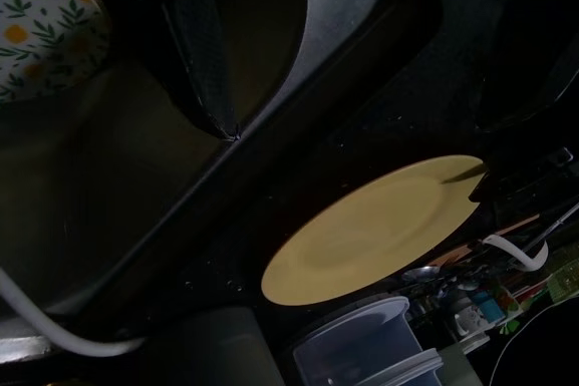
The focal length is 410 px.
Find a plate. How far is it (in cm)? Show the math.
Location: (395, 218)
Opposite edges: (264, 294), (475, 174)
Size in pixels = sqrt((475 - 264)**2 + (294 - 174)**2) = 243 px
Real size ~ 16.9 cm
Depth = focal length * real size / size in pixels = 410 * 16.9 / 243 = 28.5 cm
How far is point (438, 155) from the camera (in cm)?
25.8
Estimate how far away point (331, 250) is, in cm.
30.0
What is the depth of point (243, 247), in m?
0.255
